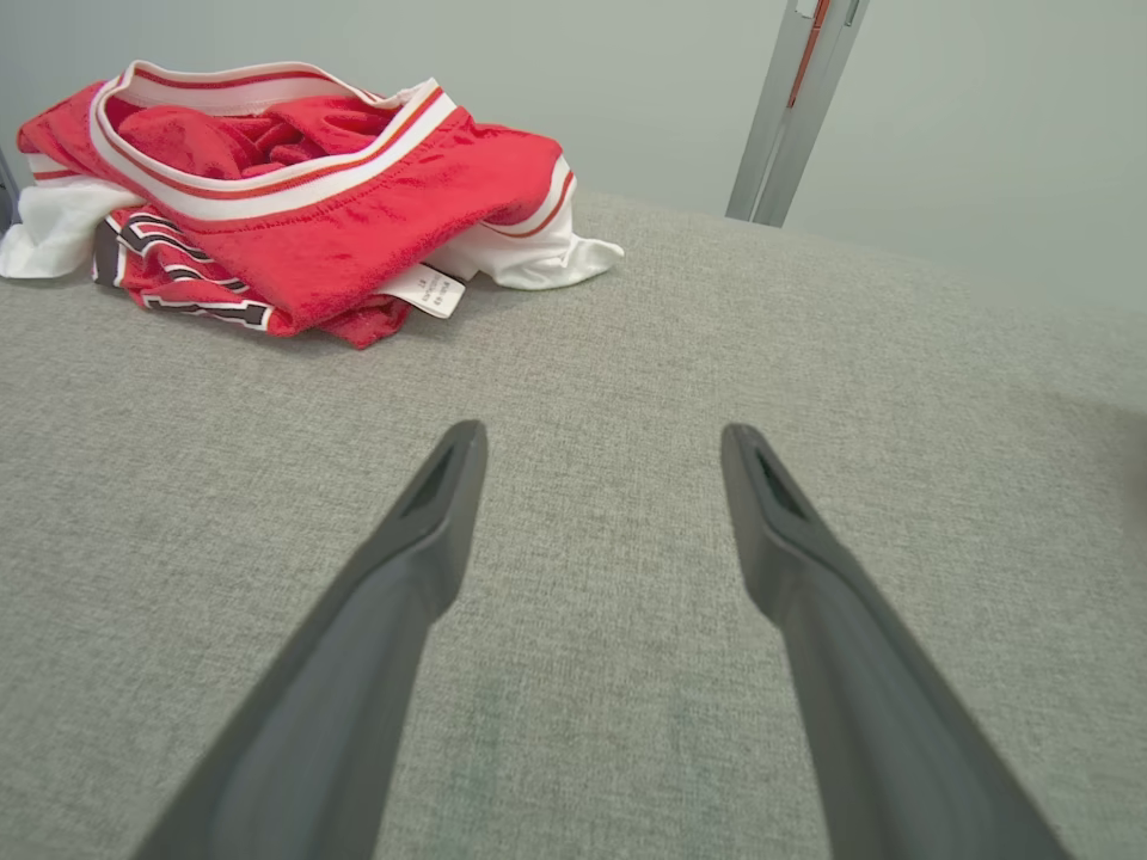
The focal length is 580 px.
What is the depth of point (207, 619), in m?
0.151
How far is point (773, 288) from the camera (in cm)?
31.6
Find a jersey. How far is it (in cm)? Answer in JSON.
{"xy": [302, 180], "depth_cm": 22.5}
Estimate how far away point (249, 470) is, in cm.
18.4
